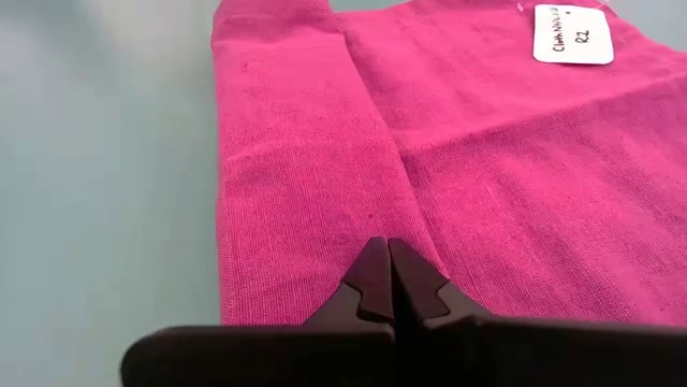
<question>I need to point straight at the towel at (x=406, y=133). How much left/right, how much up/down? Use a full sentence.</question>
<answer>The gripper is lined up with the towel at (x=406, y=133) once it moves 0.019 m to the right and 0.023 m up.</answer>
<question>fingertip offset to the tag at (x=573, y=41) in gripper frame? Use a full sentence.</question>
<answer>The displacement from the fingertips to the tag at (x=573, y=41) in the end-effector frame is 0.132 m to the right, 0.070 m up and 0.142 m forward.</answer>
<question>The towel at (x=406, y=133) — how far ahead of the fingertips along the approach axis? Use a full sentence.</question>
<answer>Projected onto the approach axis, the distance from the fingertips to the towel at (x=406, y=133) comes to 0.077 m.</answer>
